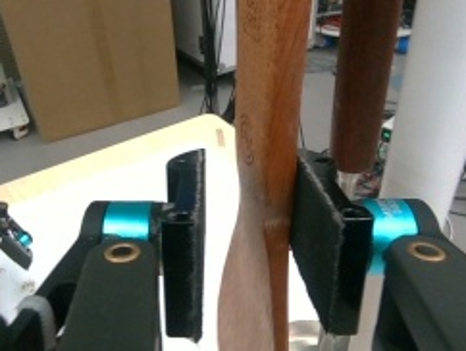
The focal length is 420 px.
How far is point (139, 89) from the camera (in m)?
2.177
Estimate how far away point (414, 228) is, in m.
0.079
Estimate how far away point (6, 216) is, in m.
0.429
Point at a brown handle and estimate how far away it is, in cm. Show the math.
Location: (372, 60)
Edge pixels: (339, 51), (392, 57)
Size in pixels = sqrt((392 - 339)^2 + (57 - 51)^2) = 53 px
Actual size ≈ 1.6 cm
Distance from the camera = focal length * actual size / size in pixels = 420 * 1.6 / 53 = 12.7 cm
